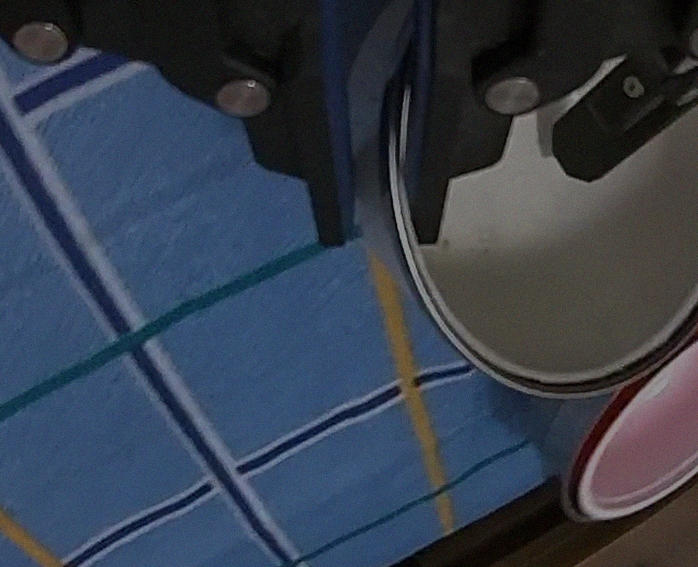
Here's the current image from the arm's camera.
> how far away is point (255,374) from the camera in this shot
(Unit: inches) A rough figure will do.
Roughly 9in.
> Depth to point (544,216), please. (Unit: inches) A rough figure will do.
Estimated at 7in.
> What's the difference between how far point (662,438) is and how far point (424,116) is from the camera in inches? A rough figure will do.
The gap is 8in.
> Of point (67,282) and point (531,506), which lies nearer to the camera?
Point (67,282) is closest.
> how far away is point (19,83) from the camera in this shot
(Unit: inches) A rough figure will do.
About 5in from the camera.
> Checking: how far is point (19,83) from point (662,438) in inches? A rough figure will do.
About 12in apart.
